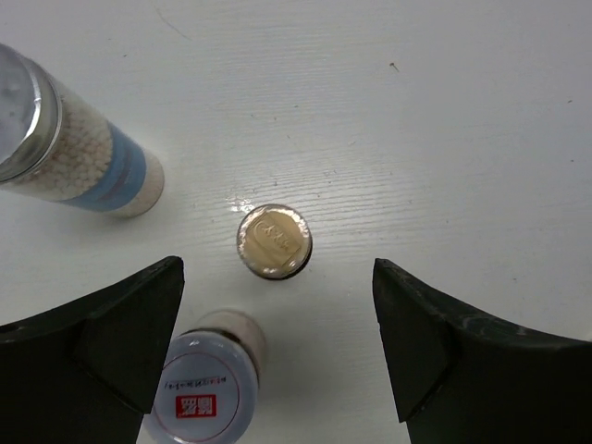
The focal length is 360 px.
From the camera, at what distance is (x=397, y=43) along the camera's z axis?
305 millimetres

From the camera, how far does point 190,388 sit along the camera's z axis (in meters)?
0.184

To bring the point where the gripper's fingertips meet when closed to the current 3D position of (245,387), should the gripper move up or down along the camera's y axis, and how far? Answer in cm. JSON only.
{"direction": "down", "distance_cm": 6.6}

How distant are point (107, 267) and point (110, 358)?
217 millimetres

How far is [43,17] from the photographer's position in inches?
11.94

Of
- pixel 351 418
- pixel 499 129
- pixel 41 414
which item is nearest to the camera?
pixel 41 414

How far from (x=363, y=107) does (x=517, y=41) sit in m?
0.146

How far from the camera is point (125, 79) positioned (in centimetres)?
29.9

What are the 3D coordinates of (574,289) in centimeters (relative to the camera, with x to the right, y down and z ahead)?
(22.8, 5.1, 28.7)

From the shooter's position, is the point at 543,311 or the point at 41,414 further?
the point at 543,311

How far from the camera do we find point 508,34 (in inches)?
12.07

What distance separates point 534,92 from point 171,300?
1.088 feet

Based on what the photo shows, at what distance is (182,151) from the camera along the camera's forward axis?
294 mm

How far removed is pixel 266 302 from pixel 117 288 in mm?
184

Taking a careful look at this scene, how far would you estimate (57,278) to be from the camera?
0.283 metres

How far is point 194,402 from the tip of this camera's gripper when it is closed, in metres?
0.091

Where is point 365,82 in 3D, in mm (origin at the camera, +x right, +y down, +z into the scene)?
(64, -119, 301)

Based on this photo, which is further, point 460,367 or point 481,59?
point 481,59

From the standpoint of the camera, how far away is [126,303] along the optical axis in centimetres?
9.9

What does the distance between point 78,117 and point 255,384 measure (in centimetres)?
15.8

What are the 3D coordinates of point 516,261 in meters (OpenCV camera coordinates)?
(0.182, 0.029, 0.288)

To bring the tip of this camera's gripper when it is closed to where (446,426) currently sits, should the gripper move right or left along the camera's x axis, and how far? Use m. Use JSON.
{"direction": "right", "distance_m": 0.040}

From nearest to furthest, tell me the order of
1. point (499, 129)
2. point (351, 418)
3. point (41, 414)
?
point (41, 414)
point (351, 418)
point (499, 129)

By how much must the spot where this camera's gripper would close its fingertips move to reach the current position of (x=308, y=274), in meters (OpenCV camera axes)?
(0.021, 0.021, 0.136)

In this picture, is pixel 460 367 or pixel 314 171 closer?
pixel 460 367

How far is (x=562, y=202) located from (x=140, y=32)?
377 mm

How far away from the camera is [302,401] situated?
0.276m
